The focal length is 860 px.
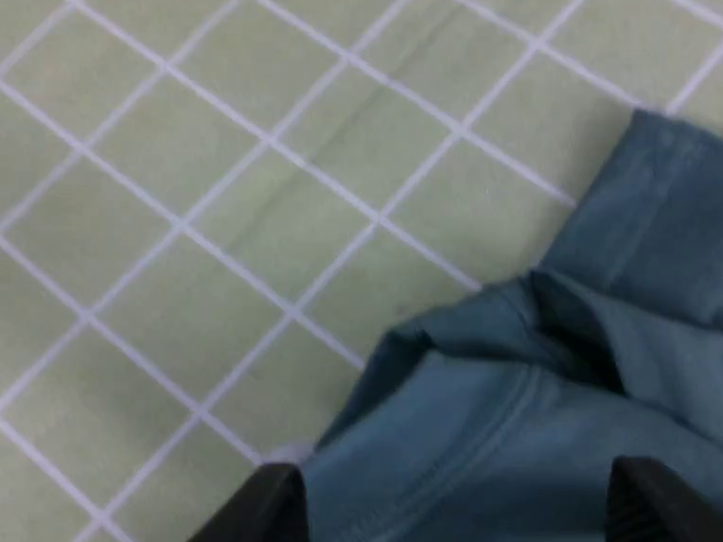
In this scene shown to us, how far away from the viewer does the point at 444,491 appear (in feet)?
0.679

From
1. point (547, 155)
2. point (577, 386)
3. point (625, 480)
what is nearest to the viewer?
point (625, 480)

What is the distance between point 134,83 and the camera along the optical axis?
29.6cm

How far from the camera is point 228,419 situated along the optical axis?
24.6 centimetres

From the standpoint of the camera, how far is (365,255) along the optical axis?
0.257m

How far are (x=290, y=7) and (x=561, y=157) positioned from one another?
10.8 cm

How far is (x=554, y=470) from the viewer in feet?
0.678

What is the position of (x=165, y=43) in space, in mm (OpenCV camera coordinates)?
(-66, -77, 300)

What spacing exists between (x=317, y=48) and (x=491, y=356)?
0.123 meters

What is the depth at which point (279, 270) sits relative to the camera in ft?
0.855

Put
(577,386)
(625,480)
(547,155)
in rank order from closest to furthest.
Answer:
1. (625,480)
2. (577,386)
3. (547,155)

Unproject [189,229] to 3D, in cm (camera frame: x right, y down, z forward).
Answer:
(-5.3, -1.3, 27.1)

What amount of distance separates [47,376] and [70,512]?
0.041 m

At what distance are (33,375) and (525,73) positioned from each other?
0.575 feet

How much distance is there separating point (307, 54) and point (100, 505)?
15.4cm

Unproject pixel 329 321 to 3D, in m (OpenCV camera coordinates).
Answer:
(-0.009, 0.015, 0.252)

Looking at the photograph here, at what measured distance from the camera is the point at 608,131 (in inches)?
10.12

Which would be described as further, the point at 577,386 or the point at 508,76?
the point at 508,76

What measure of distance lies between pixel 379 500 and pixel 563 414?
0.165 ft

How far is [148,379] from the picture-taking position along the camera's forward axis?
0.255m

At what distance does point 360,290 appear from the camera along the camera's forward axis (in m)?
0.253

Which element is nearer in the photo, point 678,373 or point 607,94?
point 678,373
